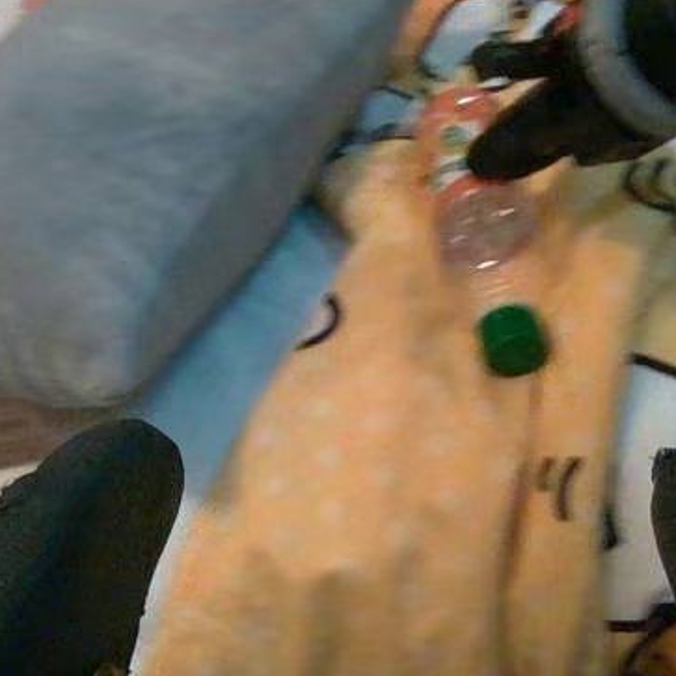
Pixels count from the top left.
Input: Checking: how far is the green cap from my camera right now?
Output: around 321 mm
Input: Checking: how far is the bottle from my camera right now?
Output: around 364 mm
Input: Checking: how far is the pillow at pixel (49, 228) from my camera right now?
Output: around 307 mm
